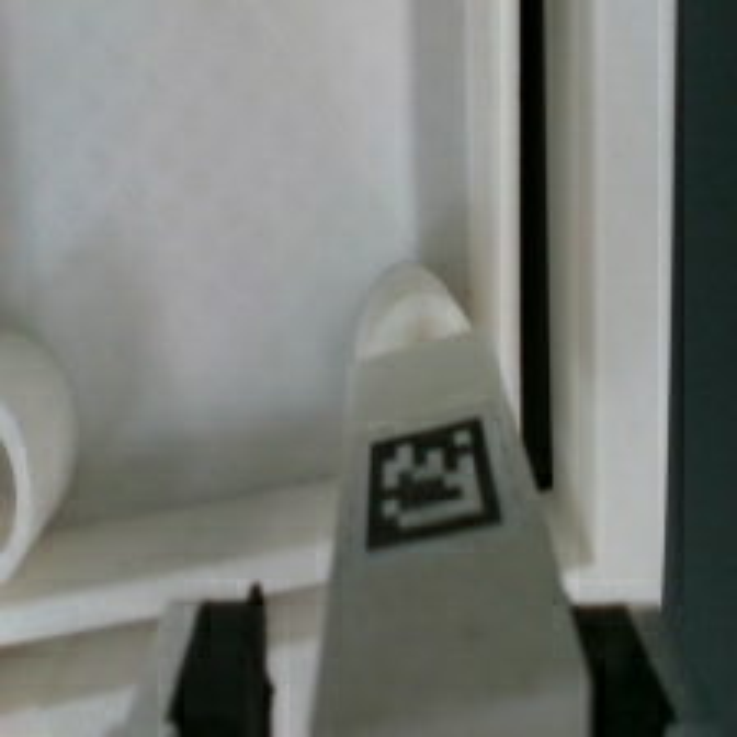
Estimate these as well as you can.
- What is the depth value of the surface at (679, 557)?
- In this image, the depth of the surface at (679, 557) is roughly 178 mm.
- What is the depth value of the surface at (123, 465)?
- In this image, the depth of the surface at (123, 465) is roughly 153 mm.
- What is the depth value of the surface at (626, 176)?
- In this image, the depth of the surface at (626, 176) is roughly 127 mm.
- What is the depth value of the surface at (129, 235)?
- In this image, the depth of the surface at (129, 235) is roughly 145 mm.
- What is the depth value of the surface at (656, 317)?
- In this image, the depth of the surface at (656, 317) is roughly 132 mm.
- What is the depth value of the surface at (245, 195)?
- In this image, the depth of the surface at (245, 195) is roughly 146 mm.
